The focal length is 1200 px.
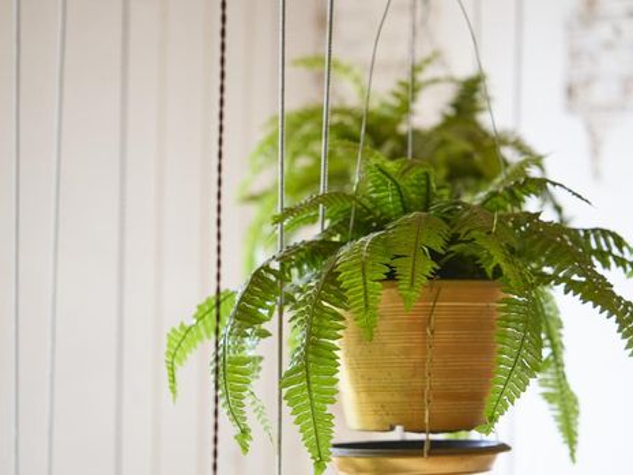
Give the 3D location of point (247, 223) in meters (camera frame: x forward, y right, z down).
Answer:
(3.48, -0.20, -0.04)

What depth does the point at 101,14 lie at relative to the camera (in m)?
3.12

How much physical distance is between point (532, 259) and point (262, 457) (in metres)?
2.01

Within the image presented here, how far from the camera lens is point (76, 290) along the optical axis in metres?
3.06

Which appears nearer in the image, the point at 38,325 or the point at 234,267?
the point at 38,325

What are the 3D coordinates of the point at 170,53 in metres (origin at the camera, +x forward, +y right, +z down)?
(3.30, -0.40, -0.51)

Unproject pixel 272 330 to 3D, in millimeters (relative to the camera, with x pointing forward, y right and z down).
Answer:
(3387, -123, 262)

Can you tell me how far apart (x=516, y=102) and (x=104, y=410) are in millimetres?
1360

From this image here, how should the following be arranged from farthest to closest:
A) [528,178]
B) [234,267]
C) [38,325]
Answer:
[234,267], [38,325], [528,178]

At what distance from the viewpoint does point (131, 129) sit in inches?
126

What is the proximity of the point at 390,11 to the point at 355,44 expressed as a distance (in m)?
0.14

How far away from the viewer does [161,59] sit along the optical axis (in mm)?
3282

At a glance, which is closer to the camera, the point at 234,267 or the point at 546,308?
the point at 546,308

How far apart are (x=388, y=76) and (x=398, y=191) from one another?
2.13 metres

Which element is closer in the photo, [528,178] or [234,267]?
[528,178]

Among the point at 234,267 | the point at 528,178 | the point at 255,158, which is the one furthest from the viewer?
the point at 234,267

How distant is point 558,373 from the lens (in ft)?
5.71

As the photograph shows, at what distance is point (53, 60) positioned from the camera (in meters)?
2.97

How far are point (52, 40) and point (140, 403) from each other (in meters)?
0.97

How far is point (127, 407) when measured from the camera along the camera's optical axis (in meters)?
3.13

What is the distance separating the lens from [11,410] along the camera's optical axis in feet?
9.25

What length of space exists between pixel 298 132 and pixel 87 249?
31.0 inches

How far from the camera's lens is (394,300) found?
57.1 inches
